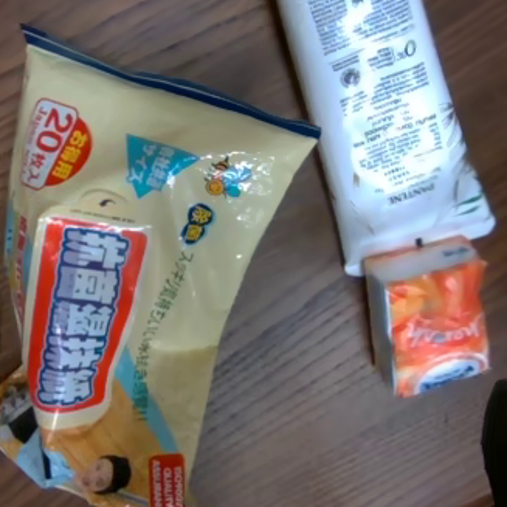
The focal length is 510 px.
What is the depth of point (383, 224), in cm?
24.0
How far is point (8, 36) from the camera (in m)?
0.229
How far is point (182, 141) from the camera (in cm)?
20.1
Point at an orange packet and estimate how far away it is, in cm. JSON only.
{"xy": [424, 279], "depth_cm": 23.4}
